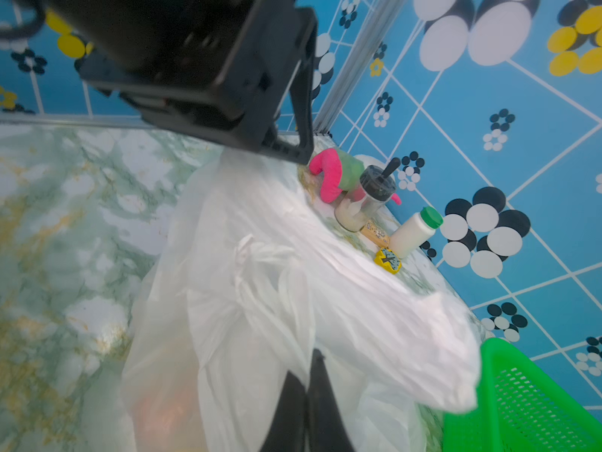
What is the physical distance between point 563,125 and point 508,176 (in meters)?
0.103

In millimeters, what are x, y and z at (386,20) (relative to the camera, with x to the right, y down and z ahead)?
(194, -438, 571)

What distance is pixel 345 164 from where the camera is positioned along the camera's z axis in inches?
19.59

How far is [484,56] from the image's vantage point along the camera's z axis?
47.6 cm

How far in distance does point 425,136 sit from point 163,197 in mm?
543

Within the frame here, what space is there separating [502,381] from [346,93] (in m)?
0.642

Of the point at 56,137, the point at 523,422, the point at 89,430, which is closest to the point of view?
the point at 89,430

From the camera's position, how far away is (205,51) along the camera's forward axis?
85 mm

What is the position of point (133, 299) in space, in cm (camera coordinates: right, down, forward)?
(-17.1, 6.9, 25.4)

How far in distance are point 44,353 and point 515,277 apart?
70.1 cm

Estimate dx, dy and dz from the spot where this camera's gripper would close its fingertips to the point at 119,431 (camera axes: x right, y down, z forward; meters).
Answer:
(-0.142, 0.101, 0.102)

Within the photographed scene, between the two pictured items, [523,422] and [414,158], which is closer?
[523,422]

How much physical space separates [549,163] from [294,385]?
59.2cm

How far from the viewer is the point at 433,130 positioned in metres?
0.558

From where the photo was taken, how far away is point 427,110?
55.9 cm

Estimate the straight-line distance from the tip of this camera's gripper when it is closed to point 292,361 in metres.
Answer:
0.015

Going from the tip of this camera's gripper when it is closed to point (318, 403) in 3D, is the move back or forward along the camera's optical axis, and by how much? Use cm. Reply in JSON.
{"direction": "back", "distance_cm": 2.8}

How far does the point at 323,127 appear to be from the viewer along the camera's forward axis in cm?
74.0

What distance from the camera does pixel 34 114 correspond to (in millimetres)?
358

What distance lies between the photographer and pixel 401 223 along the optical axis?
64.1cm

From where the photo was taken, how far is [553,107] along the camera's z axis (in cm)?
43.0

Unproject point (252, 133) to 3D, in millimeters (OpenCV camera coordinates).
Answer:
(-19, -34, 97)

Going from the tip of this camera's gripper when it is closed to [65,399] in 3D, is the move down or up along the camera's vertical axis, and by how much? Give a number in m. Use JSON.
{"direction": "down", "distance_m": 0.076}

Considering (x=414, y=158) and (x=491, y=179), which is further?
(x=414, y=158)

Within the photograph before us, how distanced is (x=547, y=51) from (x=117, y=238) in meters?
0.695

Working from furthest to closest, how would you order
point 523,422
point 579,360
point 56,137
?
point 579,360 > point 523,422 > point 56,137

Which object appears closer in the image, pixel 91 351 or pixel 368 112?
pixel 91 351
